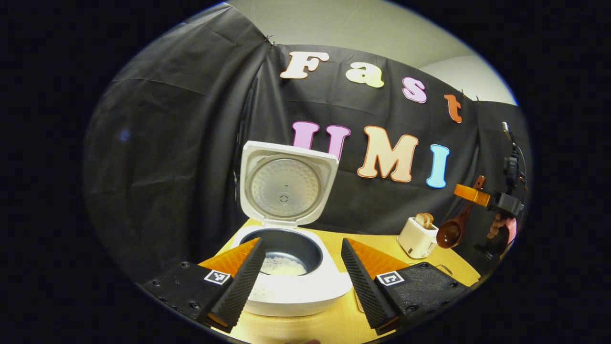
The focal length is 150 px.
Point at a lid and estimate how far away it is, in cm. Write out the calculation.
Location: (287, 172)
Edges: (240, 181), (329, 192)
Size in pixels = √((329 − 240)² + (192 − 181)²) = 90 px
True size ≈ 22.3 cm
Distance = focal length × true size ÷ size in pixels = 150 × 22.3 ÷ 90 = 37.2 cm
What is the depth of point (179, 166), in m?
0.409
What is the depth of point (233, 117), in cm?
65.5
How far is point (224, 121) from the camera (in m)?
0.614
